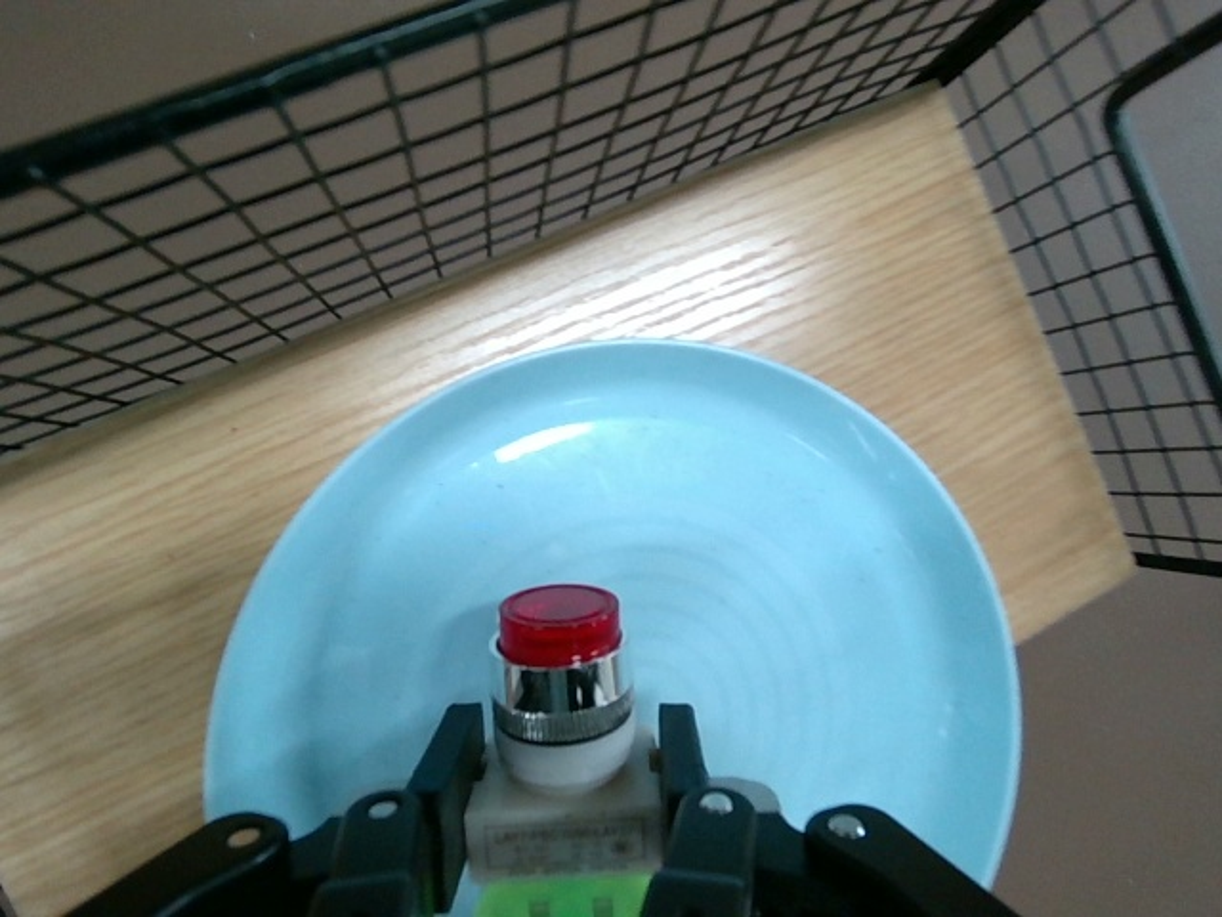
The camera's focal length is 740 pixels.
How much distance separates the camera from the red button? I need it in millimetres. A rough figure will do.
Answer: 133
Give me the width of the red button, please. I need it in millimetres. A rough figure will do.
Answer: 22
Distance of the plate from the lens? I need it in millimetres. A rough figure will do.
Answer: 177
